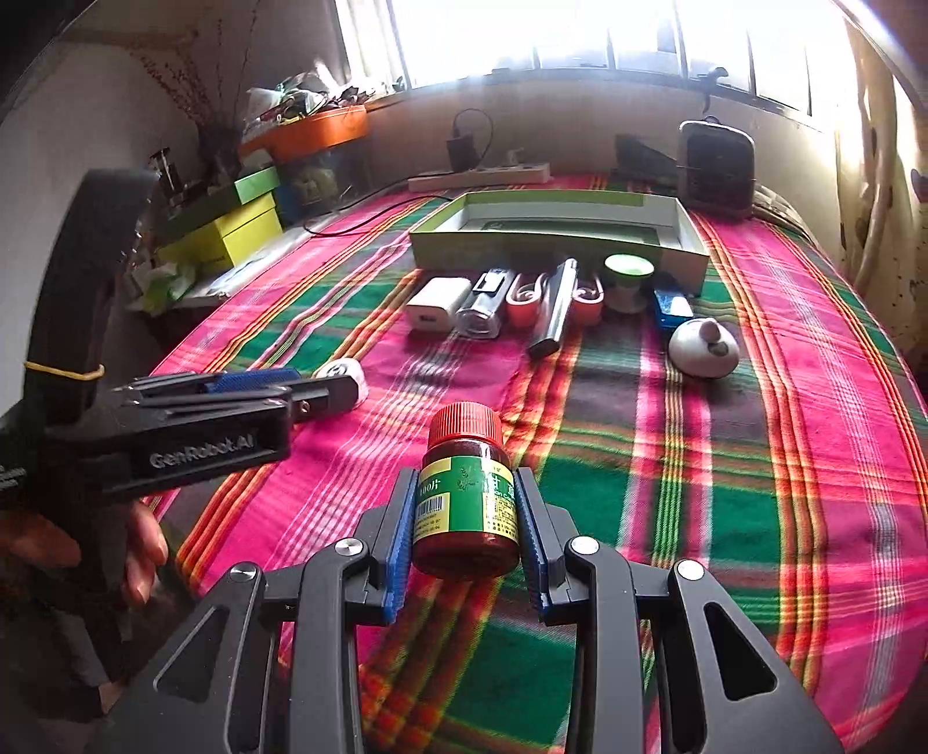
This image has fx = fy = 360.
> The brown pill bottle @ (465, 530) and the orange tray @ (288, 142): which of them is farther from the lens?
the orange tray
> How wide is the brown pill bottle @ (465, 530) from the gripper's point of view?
2.8 cm
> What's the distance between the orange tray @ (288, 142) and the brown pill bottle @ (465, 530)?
74.8 cm
